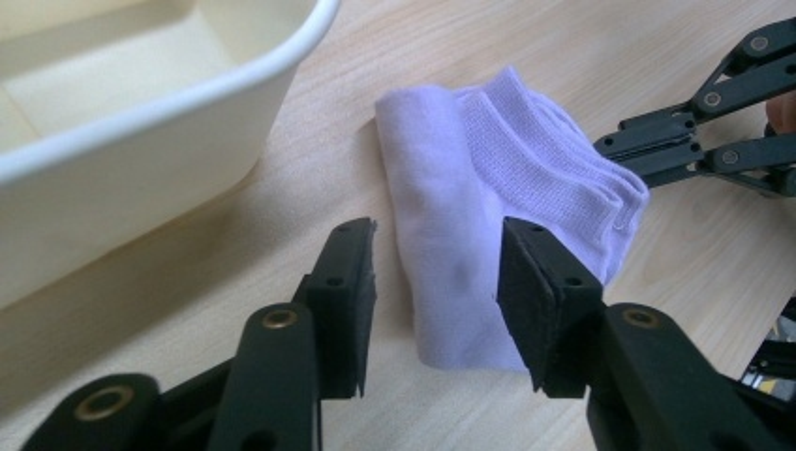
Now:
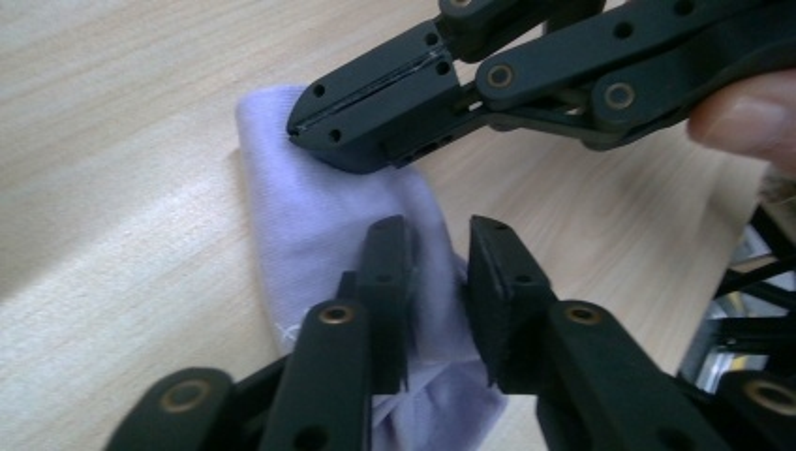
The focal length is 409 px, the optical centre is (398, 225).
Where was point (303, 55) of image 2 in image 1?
[484, 66]
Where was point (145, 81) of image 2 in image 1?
[381, 81]
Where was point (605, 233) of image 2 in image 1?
[700, 237]
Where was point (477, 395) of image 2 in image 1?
hidden
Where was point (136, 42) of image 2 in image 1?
[375, 49]
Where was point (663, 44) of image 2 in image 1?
out of view
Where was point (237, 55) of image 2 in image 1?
[440, 63]
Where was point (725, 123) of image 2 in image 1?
out of view
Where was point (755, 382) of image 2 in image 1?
on the gripper
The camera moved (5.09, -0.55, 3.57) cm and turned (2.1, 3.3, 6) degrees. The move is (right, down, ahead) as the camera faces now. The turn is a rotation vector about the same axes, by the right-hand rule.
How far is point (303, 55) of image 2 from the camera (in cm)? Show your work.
Match in image 1: (484, 66)
Lens distortion: small
Corrected for the turn = (484, 66) rotated by (-2.1, -3.3, -6) degrees = (443, 78)
Shift in x = 443 - 303 = 140 px
Pixels from centre = 443 - 398 = 45 px
Depth = (focal length * move right - pixels from centre * move ahead) / shift = (409 * 5.09 - 45 * 3.57) / 140 = (2081.81 - 160.65) / 140 = 1921.16 / 140 = 13.7 cm
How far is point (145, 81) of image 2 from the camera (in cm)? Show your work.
Match in image 1: (381, 81)
Lens distortion: small
Corrected for the turn = (381, 81) rotated by (-2.1, -3.3, -6) degrees = (344, 101)
Shift in x = 344 - 145 = 199 px
Pixels from centre = 344 - 398 = -54 px
Depth = (focal length * move right - pixels from centre * move ahead) / shift = (409 * 5.09 - (-54) * 3.57) / 199 = (2081.81 - (-192.78)) / 199 = 2274.59 / 199 = 11.4 cm
